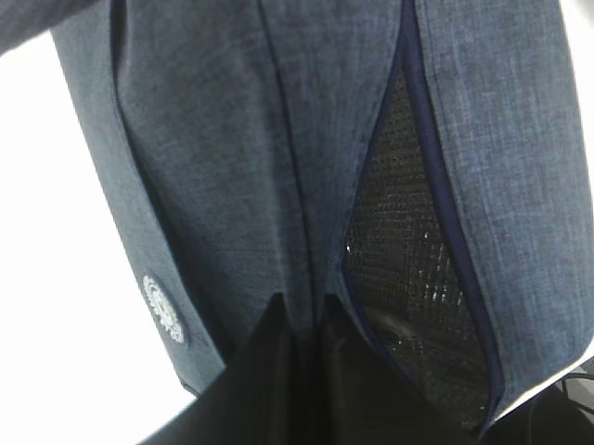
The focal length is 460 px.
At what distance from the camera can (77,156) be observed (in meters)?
0.315

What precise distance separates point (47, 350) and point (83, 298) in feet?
0.146

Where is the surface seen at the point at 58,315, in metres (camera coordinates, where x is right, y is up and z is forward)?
(-0.168, -0.076, 0.324)

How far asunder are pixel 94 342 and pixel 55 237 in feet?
0.262

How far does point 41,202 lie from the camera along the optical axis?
316 millimetres

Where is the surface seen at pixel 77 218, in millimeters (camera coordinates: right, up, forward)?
(-152, -8, 320)

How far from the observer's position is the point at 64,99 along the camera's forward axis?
310mm

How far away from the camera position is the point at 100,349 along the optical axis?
1.087 ft

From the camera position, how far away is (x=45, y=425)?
0.329m

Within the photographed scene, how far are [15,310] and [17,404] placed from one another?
2.68 inches

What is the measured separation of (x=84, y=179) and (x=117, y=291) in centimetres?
8.2

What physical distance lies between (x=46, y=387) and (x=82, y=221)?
0.401ft

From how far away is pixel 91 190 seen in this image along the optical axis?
12.56 inches

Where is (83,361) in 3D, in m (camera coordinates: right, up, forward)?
(-0.152, -0.110, 0.330)

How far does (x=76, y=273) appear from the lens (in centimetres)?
32.4

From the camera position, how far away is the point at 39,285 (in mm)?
321

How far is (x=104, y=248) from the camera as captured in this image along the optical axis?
32.5 cm
